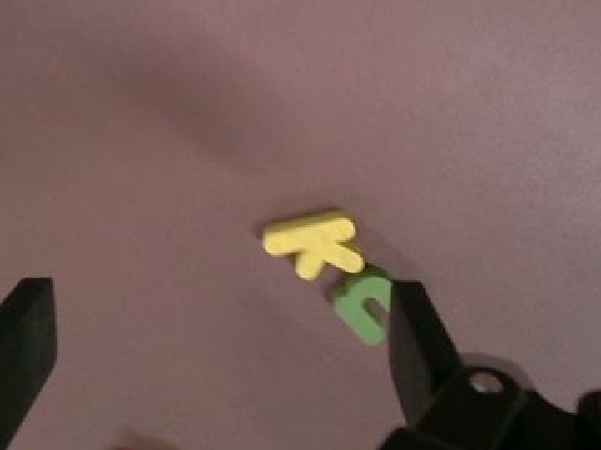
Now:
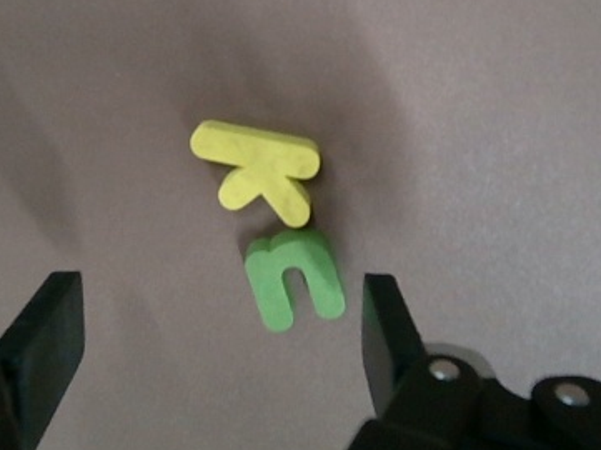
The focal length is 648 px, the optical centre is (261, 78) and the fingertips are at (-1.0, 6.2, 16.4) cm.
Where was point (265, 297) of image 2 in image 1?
[357, 324]
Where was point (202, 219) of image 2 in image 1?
[293, 292]
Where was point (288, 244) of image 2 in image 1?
[357, 284]
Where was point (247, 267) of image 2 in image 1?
[336, 310]
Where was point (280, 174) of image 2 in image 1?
[331, 242]
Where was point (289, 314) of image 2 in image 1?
[379, 329]
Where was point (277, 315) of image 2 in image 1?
[370, 333]
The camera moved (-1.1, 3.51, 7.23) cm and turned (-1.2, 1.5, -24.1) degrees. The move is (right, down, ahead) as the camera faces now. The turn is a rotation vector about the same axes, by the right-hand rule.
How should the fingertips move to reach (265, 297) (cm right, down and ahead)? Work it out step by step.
In image 1: (357, 324)
Lens distortion: small
With the camera's turn undone = (357, 324) rotated by (1.2, -1.5, 24.1) degrees = (235, 323)
Parallax in x = 235 − 265 = -30 px
Pixels from centre = 235 − 261 = -26 px
Depth = (focal length × move right − pixels from centre × move ahead) ÷ parallax = (648 × (-1.1) − (-26) × 7.23) ÷ (-30) = (-712.8 − (-187.98)) ÷ (-30) = -524.82 ÷ (-30) = 17.5 cm
Right of the camera = (x − centre x) × depth ÷ focal length = (265 − 261) × 17.5 ÷ 648 = 0.1 cm
Down from the camera = (y − centre y) × depth ÷ focal length = (297 − 78) × 17.5 ÷ 648 = 5.9 cm
Offset = (right, down, depth) − fingertips = (0.1, 5.9, 17.5) − (-1.0, 6.2, 16.4) = (1.1, -0.3, 1.1) cm
If I closed now, would that point be between the fingertips? maybe
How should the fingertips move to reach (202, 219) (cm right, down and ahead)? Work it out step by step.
In image 1: (293, 292)
Lens distortion: small
With the camera's turn undone = (293, 292) rotated by (1.2, -1.5, 24.1) degrees = (190, 269)
Parallax in y = 269 − 219 = 50 px
Pixels from centre = 269 − 78 = 191 px
Depth = (focal length × move down − pixels from centre × move ahead) ÷ parallax = (648 × 3.51 − 191 × 7.23) ÷ 50 = (2274.48 − 1380.93) ÷ 50 = 893.55 ÷ 50 = 17.9 cm
Right of the camera = (x − centre x) × depth ÷ focal length = (202 − 261) × 17.9 ÷ 648 = -1.6 cm
Down from the camera = (y − centre y) × depth ÷ focal length = (219 − 78) × 17.9 ÷ 648 = 3.9 cm
Offset = (right, down, depth) − fingertips = (-1.6, 3.9, 17.9) − (-1.0, 6.2, 16.4) = (-0.6, -2.3, 1.5) cm
If I closed now, would that point be between the fingertips? no
